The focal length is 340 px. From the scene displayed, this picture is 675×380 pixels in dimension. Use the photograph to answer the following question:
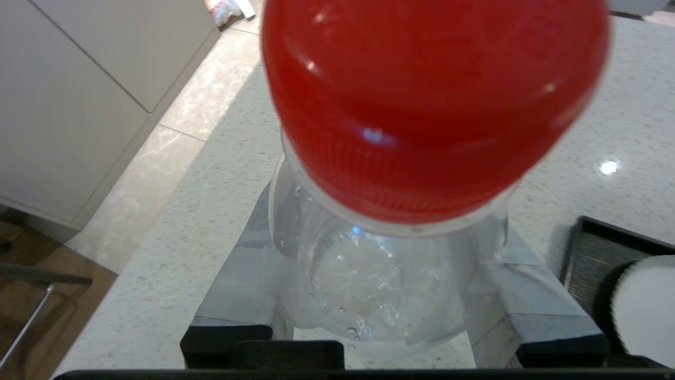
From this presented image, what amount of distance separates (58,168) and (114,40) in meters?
0.458

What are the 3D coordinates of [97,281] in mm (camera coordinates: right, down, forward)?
(-810, 281, 1158)

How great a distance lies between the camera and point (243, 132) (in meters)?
0.385

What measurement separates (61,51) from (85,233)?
630mm

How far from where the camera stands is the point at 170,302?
1.060ft

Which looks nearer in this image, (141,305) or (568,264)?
(568,264)

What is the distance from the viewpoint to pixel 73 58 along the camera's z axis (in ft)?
3.433

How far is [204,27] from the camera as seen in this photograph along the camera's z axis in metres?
1.437

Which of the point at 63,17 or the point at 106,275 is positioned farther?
the point at 106,275

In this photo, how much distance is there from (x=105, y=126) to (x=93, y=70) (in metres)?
0.191

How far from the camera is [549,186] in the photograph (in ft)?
1.043

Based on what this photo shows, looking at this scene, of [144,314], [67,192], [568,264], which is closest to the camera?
[568,264]

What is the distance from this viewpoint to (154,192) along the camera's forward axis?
4.204 feet

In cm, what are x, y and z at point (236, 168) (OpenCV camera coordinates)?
(-10.8, -3.1, 36.9)

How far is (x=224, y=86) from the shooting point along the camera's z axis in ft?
4.693

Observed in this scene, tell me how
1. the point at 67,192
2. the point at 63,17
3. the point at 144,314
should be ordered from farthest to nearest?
the point at 67,192 > the point at 63,17 > the point at 144,314

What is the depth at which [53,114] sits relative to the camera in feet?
3.439

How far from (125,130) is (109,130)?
6.4 cm

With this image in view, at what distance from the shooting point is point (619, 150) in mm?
322

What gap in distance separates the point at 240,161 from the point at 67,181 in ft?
3.674

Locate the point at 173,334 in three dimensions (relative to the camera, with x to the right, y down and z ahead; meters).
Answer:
(-0.149, 0.124, 0.312)

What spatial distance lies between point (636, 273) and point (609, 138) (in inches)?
5.40

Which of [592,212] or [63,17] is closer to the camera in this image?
[592,212]
